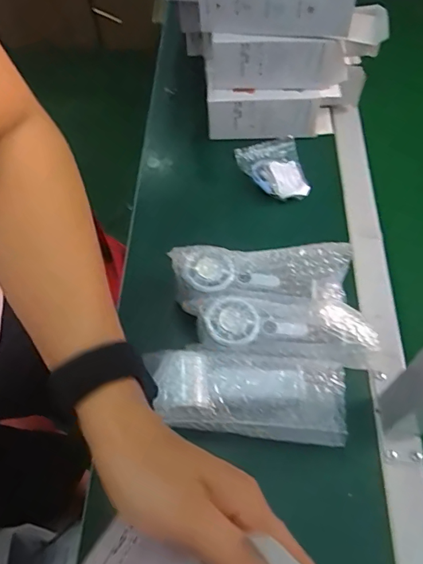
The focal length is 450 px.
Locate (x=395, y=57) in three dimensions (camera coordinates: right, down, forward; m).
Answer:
(0.405, -0.496, 0.994)

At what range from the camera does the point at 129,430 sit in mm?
243

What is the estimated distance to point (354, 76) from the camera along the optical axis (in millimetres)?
694

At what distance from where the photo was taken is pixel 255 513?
23.9 centimetres

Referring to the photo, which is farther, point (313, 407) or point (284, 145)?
point (284, 145)

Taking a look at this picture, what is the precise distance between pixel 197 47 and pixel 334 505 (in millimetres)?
732

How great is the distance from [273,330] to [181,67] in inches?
23.25

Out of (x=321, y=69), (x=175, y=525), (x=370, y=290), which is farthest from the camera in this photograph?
(x=321, y=69)

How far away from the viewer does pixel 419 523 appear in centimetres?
43.4

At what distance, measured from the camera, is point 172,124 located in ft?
2.446

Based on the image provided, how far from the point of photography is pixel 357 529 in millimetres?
433

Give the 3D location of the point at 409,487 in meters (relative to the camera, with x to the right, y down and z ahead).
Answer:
(0.196, 0.204, 0.447)

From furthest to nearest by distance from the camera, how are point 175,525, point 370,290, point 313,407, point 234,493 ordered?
point 370,290 > point 313,407 > point 234,493 > point 175,525

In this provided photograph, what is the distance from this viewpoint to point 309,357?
480 millimetres

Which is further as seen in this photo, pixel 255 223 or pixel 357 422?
pixel 255 223

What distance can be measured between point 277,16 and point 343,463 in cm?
54.1

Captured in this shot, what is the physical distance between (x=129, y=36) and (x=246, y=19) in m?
1.461

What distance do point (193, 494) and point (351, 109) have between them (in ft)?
2.209

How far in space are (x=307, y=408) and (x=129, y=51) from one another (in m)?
1.778

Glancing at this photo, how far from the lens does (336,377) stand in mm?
460

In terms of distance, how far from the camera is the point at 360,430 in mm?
481

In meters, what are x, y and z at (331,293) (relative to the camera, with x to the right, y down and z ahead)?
(0.137, 0.013, 0.516)
